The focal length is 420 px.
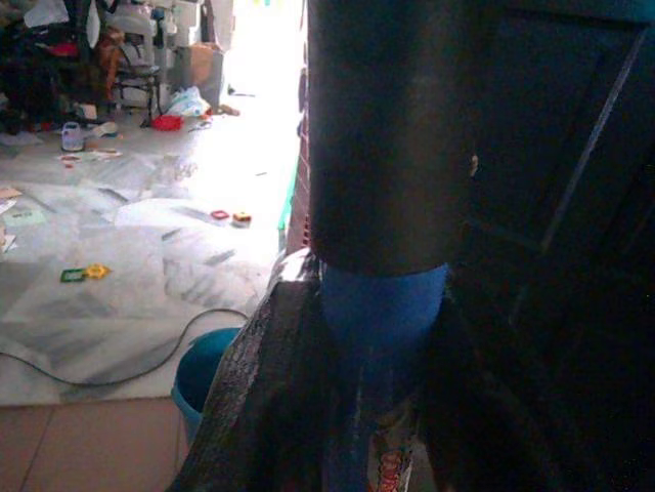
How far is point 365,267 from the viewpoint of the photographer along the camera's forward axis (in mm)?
62

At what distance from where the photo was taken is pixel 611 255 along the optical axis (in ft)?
2.265

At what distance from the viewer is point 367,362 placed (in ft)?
0.230

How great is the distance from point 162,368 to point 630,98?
3.847 ft

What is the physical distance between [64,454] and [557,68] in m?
1.193

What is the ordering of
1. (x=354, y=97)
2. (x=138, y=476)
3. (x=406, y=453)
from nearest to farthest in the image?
(x=354, y=97), (x=406, y=453), (x=138, y=476)

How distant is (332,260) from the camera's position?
0.064m

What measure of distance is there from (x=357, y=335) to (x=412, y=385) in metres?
0.016

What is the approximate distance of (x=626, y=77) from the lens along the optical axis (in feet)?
1.981

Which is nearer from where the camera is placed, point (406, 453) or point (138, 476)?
point (406, 453)

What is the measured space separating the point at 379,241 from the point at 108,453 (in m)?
1.079

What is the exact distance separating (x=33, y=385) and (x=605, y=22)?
4.501 ft

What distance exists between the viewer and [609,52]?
23.85 inches

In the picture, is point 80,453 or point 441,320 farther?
point 80,453

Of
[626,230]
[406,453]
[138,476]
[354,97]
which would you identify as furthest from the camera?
[138,476]

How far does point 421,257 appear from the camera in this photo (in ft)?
0.201

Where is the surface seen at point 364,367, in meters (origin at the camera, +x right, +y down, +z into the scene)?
(0.006, 0.021, 0.071)

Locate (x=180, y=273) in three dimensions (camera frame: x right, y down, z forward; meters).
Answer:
(-0.535, 0.113, 1.530)

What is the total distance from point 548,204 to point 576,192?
4.7cm

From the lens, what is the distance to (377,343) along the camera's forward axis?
0.221ft

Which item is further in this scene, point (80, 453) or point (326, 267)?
point (80, 453)

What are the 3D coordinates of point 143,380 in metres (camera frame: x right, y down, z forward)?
(-0.477, 0.361, 1.089)

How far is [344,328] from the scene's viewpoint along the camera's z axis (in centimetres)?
6.8
